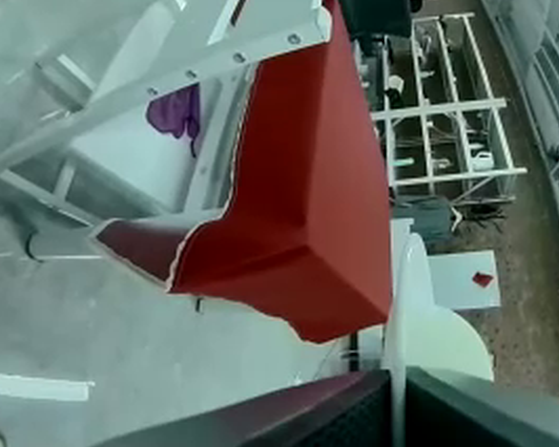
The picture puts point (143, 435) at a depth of 6.7 centimeters.
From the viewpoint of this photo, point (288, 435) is 6.6 centimeters away.
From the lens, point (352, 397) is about 8.0 centimeters away.
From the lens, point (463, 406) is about 6.4 centimeters away.
